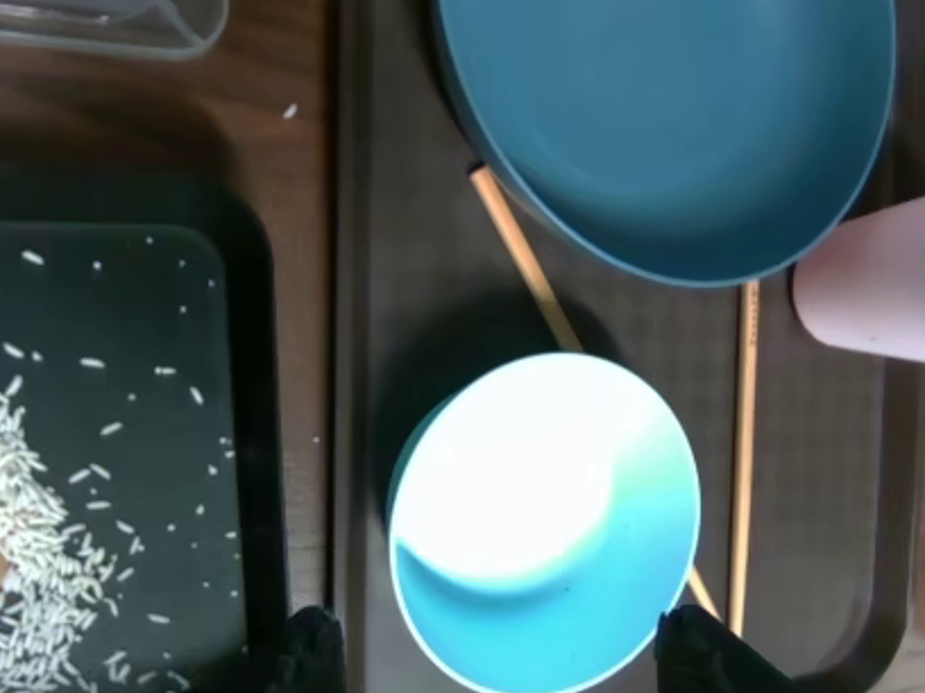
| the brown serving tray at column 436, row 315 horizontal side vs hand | Left |
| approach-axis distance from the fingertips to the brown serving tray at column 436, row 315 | 193 mm |
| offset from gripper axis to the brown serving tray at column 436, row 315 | 22 mm left, then 28 mm down |
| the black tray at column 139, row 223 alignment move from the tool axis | 115 mm left, then 15 mm up |
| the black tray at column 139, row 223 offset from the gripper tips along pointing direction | 165 mm |
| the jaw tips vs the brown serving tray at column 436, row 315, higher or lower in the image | Lower |
